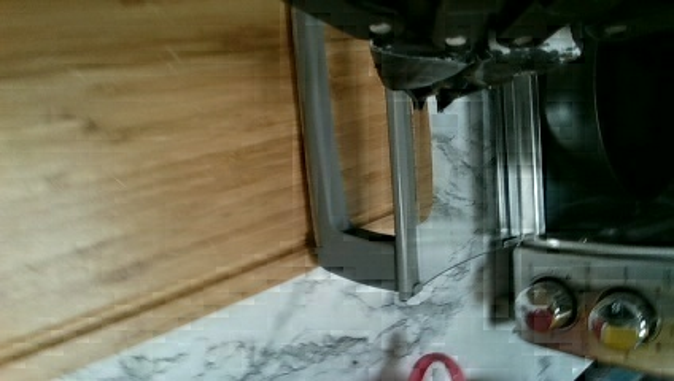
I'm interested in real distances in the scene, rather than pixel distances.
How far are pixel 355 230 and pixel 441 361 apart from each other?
0.366ft

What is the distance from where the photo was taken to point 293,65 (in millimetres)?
294

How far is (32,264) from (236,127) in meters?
0.116

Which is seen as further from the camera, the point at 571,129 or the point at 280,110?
the point at 571,129

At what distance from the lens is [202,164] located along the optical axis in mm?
261

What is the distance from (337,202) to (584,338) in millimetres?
204

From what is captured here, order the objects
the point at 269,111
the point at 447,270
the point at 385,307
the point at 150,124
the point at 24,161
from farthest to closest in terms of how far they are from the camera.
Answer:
1. the point at 447,270
2. the point at 385,307
3. the point at 269,111
4. the point at 150,124
5. the point at 24,161

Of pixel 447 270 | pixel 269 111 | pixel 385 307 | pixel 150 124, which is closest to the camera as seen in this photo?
pixel 150 124

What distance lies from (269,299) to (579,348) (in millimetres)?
222

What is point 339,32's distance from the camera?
31.2 centimetres

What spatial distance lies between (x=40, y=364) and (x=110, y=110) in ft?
0.394

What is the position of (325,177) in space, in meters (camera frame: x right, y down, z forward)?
(-0.011, -0.005, 0.286)

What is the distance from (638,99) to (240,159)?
0.350 metres

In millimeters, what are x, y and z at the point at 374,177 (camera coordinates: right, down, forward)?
(20, -6, 329)

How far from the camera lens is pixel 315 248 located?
11.83 inches

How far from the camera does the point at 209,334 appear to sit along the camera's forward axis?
0.284 m

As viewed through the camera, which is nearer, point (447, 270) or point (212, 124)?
point (212, 124)

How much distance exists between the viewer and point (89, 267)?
0.231 meters

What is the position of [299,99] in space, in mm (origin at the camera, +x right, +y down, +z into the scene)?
(-26, -51, 290)

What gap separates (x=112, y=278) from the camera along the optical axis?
0.236 m

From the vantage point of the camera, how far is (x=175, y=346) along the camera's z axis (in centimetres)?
27.2

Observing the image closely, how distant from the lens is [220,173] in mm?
267

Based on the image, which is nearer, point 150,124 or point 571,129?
point 150,124
